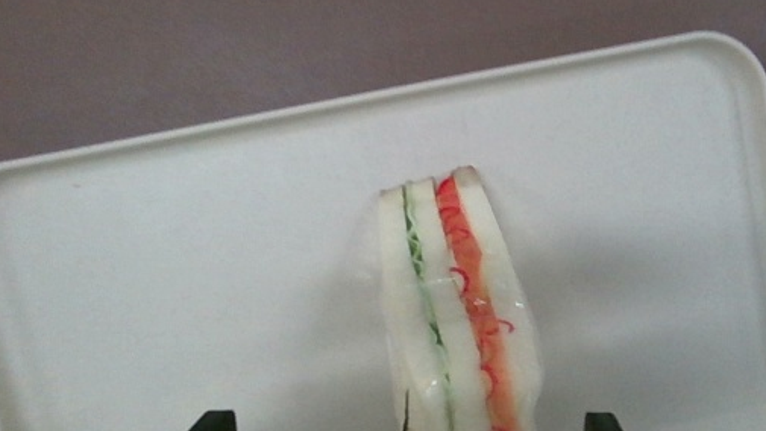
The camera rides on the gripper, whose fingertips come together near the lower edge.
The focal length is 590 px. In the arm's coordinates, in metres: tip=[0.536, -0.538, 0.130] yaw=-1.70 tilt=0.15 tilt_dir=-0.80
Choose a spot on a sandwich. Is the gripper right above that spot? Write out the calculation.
Sandwich: at (458, 354)
Going straight down, the gripper lands at: (412, 370)
Gap right in the picture ≈ 0.016 m
Gap up in the picture ≈ 0.005 m
Picture right, in the arm's axes = (cos(yaw), sin(yaw)) = (cos(-1.70), sin(-1.70)) = (-0.129, -0.992)
Picture up, in the arm's axes = (-sin(yaw), cos(yaw)) = (0.992, -0.129)
Move = gap right · picture right + gap up · picture up = 0.016 · (-0.129, -0.992) + 0.005 · (0.992, -0.129) = (0.003, -0.017) m
Goal = tip + move = (0.536, -0.538) + (0.003, -0.017) = (0.539, -0.555) m
Distance to move = √(0.003² + (-0.017)²) = 0.017 m
Lined up (within 0.02 m)? 0.017 < 0.02, so yes
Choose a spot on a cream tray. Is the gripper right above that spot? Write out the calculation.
Cream tray: at (197, 255)
Going straight down, the gripper lands at: (412, 370)
Gap right in the picture ≈ -0.097 m
Gap up in the picture ≈ 0.038 m
Picture right, in the arm's axes = (cos(yaw), sin(yaw)) = (cos(-1.70), sin(-1.70)) = (-0.129, -0.992)
Picture up, in the arm's axes = (-sin(yaw), cos(yaw)) = (0.992, -0.129)
Move = gap right · picture right + gap up · picture up = -0.097 · (-0.129, -0.992) + 0.038 · (0.992, -0.129) = (0.050, 0.091) m
Goal = tip + move = (0.536, -0.538) + (0.050, 0.091) = (0.586, -0.447) m
Distance to move = √(0.050² + 0.091²) = 0.104 m
Lined up (within 0.02 m)? 0.104 ≥ 0.02, so no
